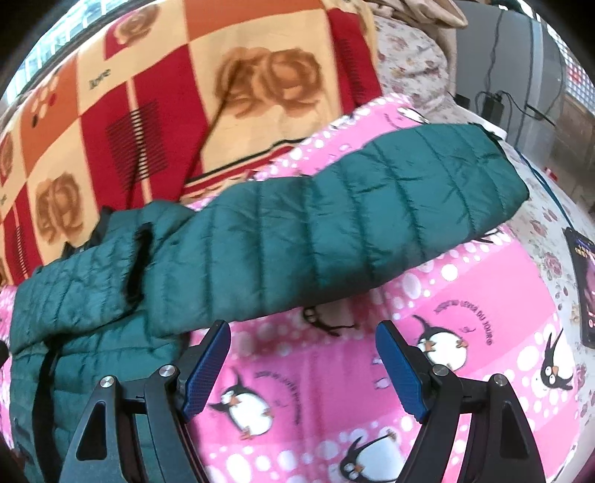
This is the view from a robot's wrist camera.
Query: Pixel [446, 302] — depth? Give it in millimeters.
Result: About 155 millimeters.
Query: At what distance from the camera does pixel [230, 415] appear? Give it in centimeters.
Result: Close to 14.5 centimeters.
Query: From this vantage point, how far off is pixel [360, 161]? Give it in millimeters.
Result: I'd say 216 millimeters.
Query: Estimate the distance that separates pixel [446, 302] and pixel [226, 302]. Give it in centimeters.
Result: About 17.5 centimeters apart.
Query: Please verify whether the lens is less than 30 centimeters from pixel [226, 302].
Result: Yes
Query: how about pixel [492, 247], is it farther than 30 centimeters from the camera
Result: No
